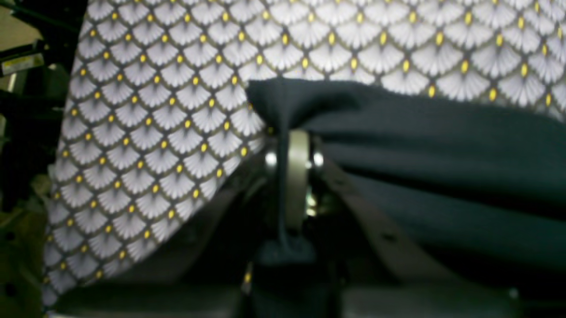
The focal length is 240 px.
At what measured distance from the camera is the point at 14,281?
112.4 cm

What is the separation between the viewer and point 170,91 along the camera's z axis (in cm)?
22.0

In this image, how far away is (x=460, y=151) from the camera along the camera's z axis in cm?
15.7

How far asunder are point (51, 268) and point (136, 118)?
0.532 feet

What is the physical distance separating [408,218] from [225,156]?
145 mm

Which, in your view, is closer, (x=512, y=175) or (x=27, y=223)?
(x=512, y=175)

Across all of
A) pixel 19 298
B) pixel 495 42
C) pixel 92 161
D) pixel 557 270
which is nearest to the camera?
pixel 557 270

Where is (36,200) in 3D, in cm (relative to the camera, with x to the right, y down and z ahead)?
(-77.8, 12.0, 73.1)

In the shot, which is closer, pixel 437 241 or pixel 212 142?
pixel 437 241

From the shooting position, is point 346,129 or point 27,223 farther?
point 27,223

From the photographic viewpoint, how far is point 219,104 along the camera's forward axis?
0.21 metres

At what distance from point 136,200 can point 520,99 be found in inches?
12.13

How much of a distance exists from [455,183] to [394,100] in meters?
0.07

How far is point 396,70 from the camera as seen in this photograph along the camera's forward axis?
0.18 metres

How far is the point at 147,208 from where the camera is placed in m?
0.21

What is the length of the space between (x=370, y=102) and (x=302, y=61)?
0.223 feet

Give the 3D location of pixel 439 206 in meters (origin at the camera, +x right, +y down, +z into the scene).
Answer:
(0.099, 0.030, 0.157)

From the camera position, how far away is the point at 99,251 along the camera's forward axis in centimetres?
21.5

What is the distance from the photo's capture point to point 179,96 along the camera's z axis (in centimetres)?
21.8

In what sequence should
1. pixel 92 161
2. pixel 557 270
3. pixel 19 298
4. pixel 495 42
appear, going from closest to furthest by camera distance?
1. pixel 557 270
2. pixel 495 42
3. pixel 92 161
4. pixel 19 298

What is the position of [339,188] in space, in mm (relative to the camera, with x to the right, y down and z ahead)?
(18, 10, 84)

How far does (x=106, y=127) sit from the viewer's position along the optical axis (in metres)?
0.23

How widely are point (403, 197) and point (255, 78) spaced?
0.15m
